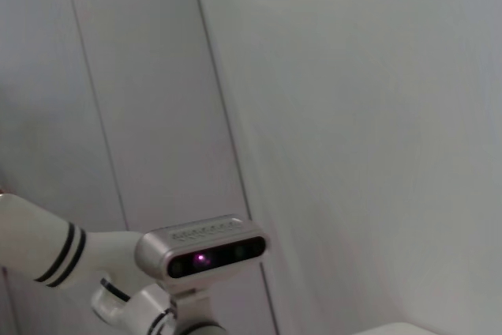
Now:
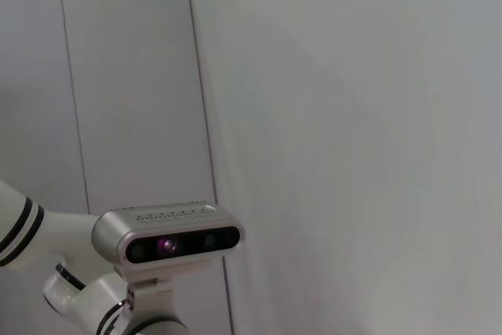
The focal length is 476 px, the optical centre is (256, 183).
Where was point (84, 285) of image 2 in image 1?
[128, 297]
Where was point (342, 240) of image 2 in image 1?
[369, 227]
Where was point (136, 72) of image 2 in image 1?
[153, 82]
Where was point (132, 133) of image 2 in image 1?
[156, 142]
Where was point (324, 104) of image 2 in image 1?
[337, 96]
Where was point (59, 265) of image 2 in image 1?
[103, 279]
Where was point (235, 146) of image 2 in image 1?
[256, 144]
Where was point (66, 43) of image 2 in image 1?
[84, 62]
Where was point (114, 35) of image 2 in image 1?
[129, 49]
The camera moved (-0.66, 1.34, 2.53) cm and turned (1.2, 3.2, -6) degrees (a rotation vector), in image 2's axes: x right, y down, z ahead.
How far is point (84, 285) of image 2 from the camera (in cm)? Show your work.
In image 1: (128, 297)
Lens distortion: small
With the camera's turn undone = (128, 297) rotated by (-1.2, -3.2, 6) degrees = (86, 294)
Parallax in y = 294 - 285 = 9 px, too small to triangulate
Depth: about 38.0 cm
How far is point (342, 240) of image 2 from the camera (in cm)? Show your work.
In image 1: (369, 227)
Lens distortion: small
With the camera's turn undone = (369, 227) rotated by (-1.2, -3.2, 6) degrees = (336, 247)
Parallax in y = 247 - 240 = 7 px, too small to triangulate
Depth: about 75.0 cm
